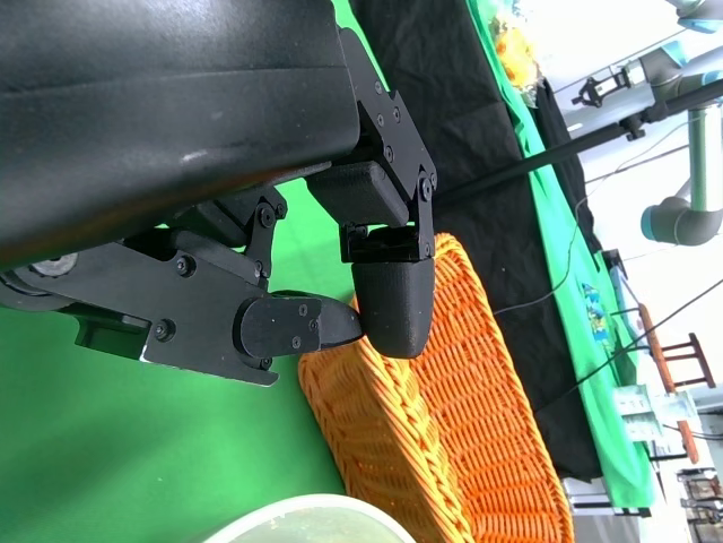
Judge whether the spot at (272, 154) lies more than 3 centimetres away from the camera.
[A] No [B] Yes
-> [B] Yes
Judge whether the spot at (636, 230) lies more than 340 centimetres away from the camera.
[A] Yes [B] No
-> [B] No
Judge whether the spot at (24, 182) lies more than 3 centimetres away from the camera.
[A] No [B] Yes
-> [B] Yes
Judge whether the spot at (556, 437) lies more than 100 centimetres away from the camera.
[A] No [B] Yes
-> [A] No
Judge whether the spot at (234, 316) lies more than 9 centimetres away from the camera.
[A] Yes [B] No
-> [A] Yes
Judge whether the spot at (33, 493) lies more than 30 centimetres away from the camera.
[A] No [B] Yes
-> [A] No
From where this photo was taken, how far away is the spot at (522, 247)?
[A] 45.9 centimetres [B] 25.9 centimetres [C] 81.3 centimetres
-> [C] 81.3 centimetres
